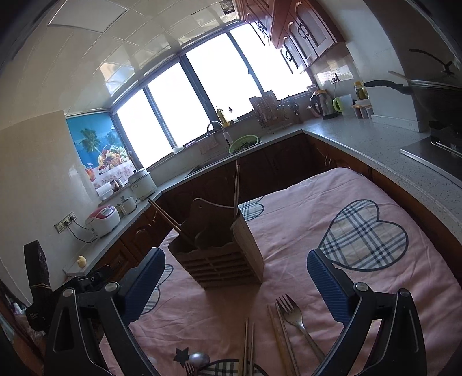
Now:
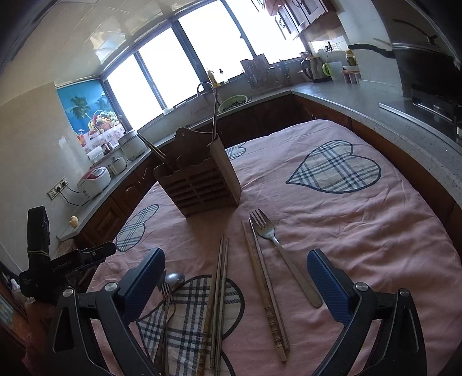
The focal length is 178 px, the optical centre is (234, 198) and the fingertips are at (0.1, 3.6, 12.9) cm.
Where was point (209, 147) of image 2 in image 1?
[232, 229]
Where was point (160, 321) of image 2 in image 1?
out of view
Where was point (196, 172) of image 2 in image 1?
[217, 254]
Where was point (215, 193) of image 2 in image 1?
[238, 273]
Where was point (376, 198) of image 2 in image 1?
[403, 276]
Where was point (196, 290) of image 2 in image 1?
[222, 372]
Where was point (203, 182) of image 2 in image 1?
[225, 263]
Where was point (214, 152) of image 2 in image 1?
[237, 233]
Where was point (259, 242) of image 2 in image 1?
[286, 328]
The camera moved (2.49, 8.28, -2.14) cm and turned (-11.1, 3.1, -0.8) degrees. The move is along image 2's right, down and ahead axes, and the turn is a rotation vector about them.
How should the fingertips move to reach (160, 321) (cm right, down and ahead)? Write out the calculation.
Match in image 1: out of view, so can't triangulate
Depth by eye ≈ 19.9 cm
Right of the camera ≈ -11.0 cm
Down from the camera ≈ 18.1 cm
From the fingertips = (right, down, depth) - fingertips = (-11.0, 18.1, 19.9) - (0.1, 3.6, 12.9) = (-11.1, 14.5, 7.0) cm
Between the fingers? no
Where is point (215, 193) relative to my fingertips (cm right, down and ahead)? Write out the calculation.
Match in image 1: (238, 273)
Lens distortion: too large to triangulate
Depth by eye ≈ 34.0 cm
Right of the camera ≈ -3.6 cm
Down from the camera ≈ -0.8 cm
From the fingertips = (right, down, depth) - fingertips = (-3.6, -0.8, 34.0) - (0.1, 3.6, 12.9) = (-3.7, -4.4, 21.1) cm
Between the fingers? no
